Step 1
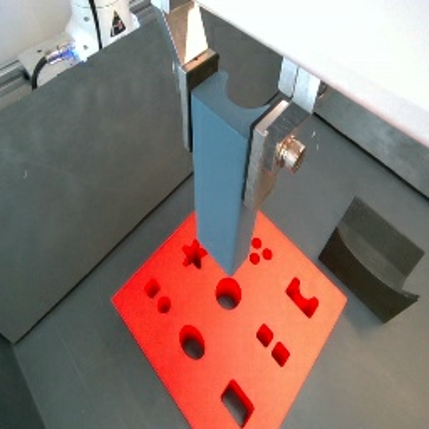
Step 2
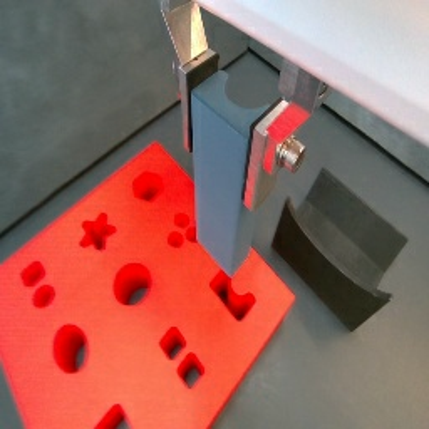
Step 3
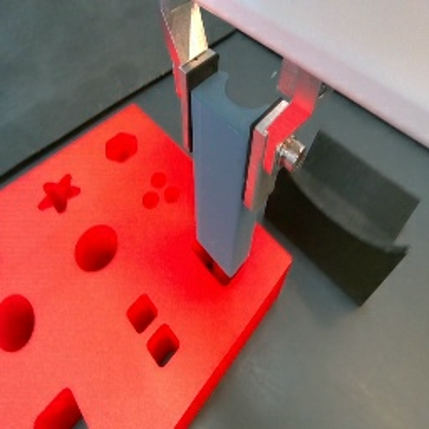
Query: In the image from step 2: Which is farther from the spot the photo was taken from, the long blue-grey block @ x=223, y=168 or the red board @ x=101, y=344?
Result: Looks like the red board.
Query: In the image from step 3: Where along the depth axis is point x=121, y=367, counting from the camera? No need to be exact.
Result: The depth is 18 cm.
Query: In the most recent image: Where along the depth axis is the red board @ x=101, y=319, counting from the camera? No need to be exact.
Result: Maybe 19 cm.
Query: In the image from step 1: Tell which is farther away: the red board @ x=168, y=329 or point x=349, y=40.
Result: I think the red board @ x=168, y=329.
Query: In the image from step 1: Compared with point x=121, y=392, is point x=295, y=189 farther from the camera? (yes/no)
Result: Yes
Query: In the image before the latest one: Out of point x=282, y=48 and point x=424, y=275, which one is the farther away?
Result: Probably point x=424, y=275.
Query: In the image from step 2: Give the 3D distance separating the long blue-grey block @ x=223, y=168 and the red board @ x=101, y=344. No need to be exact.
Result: approx 18 cm
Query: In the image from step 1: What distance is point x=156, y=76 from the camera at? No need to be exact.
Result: Somewhere near 44 cm.
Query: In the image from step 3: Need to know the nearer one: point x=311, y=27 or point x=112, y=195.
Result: Pretty sure it's point x=311, y=27.
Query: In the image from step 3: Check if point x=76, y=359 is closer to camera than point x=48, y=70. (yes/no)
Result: Yes
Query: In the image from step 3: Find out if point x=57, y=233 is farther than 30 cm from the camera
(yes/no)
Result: No
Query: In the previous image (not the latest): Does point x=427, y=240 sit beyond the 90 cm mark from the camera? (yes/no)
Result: No
